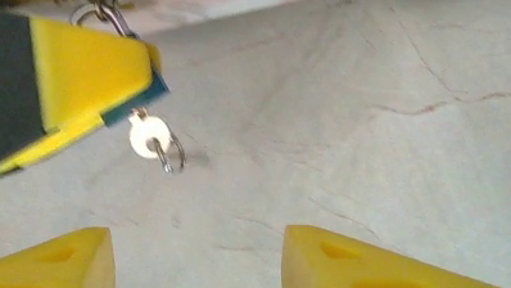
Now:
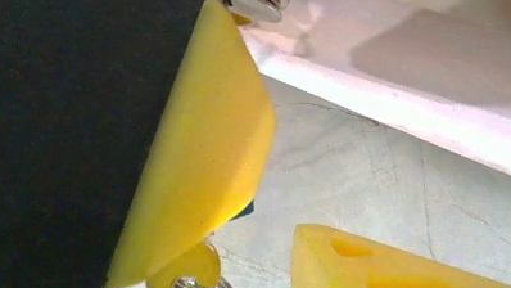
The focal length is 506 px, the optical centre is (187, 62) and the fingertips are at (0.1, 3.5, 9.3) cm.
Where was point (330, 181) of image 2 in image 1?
[341, 61]
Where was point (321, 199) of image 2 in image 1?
[342, 75]
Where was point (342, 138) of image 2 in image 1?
[333, 27]
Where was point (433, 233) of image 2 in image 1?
[425, 56]
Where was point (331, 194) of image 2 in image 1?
[346, 69]
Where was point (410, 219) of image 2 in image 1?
[404, 55]
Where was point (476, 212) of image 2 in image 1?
[449, 22]
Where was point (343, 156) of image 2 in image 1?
[340, 39]
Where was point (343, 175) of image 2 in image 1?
[346, 52]
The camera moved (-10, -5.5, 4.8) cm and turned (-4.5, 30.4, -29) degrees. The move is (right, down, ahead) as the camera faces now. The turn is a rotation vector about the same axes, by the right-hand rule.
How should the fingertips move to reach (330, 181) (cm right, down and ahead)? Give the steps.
Same point in image 1: (341, 61)
Lens distortion: small
With the camera's turn undone = (341, 61) rotated by (4.5, -30.4, 29) degrees = (69, 29)
Disparity in x = 69 - 330 = -261 px
Pixels from centre = 69 - 187 = -118 px
Depth = (focal length * move right - pixels from centre * move ahead) / disparity = (506 * (-10) - (-118) * 4.8) / (-261) = (-5060 - (-566.4)) / (-261) = -4493.6 / (-261) = 17.2 cm
Right of the camera = (x - centre x) * depth / focal length = (330 - 187) * 17.2 / 506 = 4.9 cm
Down from the camera = (y - centre y) * depth / focal length = (181 - 62) * 17.2 / 506 = 4.0 cm
Offset = (right, down, depth) - fingertips = (4.9, 4.0, 17.2) - (0.1, 3.5, 9.3) = (4.8, 0.5, 7.9) cm
Would closing now pinch that exact spot? no
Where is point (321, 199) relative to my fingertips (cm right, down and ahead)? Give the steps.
Same point in image 1: (342, 75)
Lens distortion: small
With the camera's turn undone = (342, 75) rotated by (4.5, -30.4, 29) degrees = (63, 41)
Disparity in x = 63 - 321 = -258 px
Pixels from centre = 63 - 187 = -124 px
Depth = (focal length * move right - pixels from centre * move ahead) / disparity = (506 * (-10) - (-124) * 4.8) / (-258) = (-5060 - (-595.2)) / (-258) = -4464.8 / (-258) = 17.3 cm
Right of the camera = (x - centre x) * depth / focal length = (321 - 187) * 17.3 / 506 = 4.6 cm
Down from the camera = (y - centre y) * depth / focal length = (199 - 62) * 17.3 / 506 = 4.7 cm
Offset = (right, down, depth) - fingertips = (4.6, 4.7, 17.3) - (0.1, 3.5, 9.3) = (4.5, 1.2, 8.0) cm
Would closing now pinch that exact spot? no
